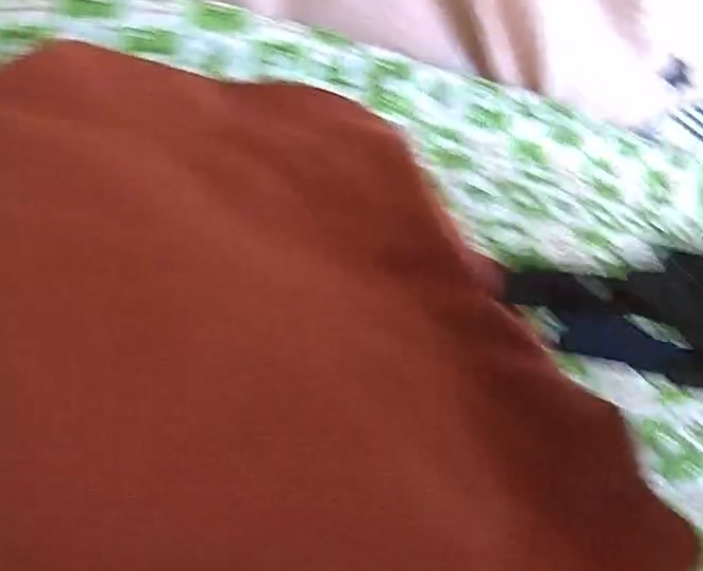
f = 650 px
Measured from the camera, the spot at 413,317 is 252 mm away.
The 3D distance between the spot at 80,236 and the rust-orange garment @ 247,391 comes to 84 mm.
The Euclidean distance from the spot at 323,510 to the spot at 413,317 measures 93 mm.
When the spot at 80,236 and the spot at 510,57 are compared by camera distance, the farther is the spot at 510,57.
